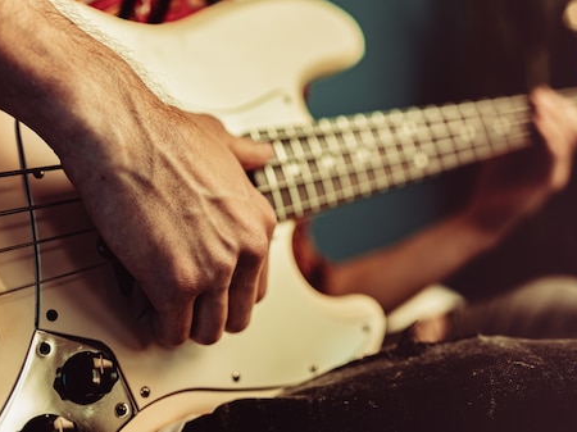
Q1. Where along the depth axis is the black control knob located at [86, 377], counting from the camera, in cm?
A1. 41 cm

